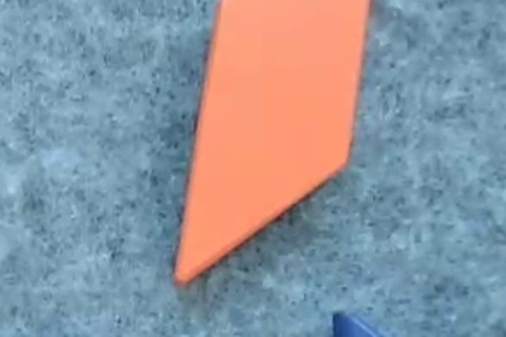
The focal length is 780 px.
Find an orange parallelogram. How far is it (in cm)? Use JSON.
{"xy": [277, 118], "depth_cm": 12.5}
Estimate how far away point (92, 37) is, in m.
0.136
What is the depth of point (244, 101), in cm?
12.5
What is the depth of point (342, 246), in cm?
13.3
